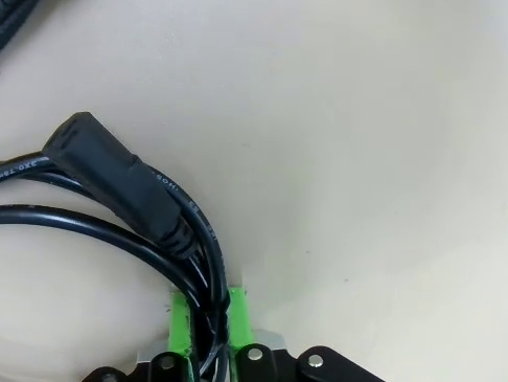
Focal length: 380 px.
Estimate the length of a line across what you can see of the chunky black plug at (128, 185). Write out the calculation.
Real size: about 1.7 cm
Opposite edges: (109, 208), (147, 166)
Apparent size = sqrt((147 - 109)^2 + (208 - 166)^2) = 57 px
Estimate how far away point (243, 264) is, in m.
0.15
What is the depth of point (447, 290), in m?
0.17
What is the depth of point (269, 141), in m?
0.13
